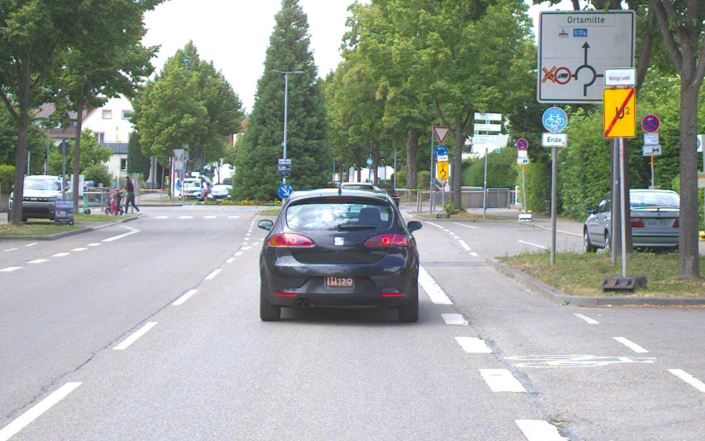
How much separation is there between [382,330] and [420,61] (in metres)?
46.6

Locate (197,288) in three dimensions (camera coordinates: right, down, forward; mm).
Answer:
(-2215, 963, 24646)

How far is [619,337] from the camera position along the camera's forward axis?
56.7 feet

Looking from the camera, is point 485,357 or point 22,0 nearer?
point 485,357

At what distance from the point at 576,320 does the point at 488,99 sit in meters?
46.4

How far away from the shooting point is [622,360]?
15.0m

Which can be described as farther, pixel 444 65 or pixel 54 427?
pixel 444 65

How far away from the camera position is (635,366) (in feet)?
47.7

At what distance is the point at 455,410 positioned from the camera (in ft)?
38.0

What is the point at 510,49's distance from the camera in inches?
2631

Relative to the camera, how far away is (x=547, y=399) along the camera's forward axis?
12.3 meters

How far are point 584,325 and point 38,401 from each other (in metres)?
8.09

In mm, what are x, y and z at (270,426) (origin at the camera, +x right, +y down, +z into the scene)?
(-510, 1269, 10738)

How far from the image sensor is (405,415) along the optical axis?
37.1 feet

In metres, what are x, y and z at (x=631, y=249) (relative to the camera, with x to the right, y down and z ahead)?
(4.61, 0.47, 28.50)

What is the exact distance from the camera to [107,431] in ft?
34.5

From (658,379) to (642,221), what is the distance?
16.5m

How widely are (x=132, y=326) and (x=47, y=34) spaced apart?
99.7 feet

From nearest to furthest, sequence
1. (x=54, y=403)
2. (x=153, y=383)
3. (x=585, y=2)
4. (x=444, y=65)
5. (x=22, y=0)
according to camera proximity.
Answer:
(x=54, y=403)
(x=153, y=383)
(x=585, y=2)
(x=22, y=0)
(x=444, y=65)

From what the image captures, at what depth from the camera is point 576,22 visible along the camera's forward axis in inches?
1116

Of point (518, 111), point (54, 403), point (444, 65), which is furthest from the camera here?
point (518, 111)

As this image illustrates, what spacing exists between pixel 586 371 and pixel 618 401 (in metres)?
1.97

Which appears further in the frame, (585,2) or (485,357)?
(585,2)
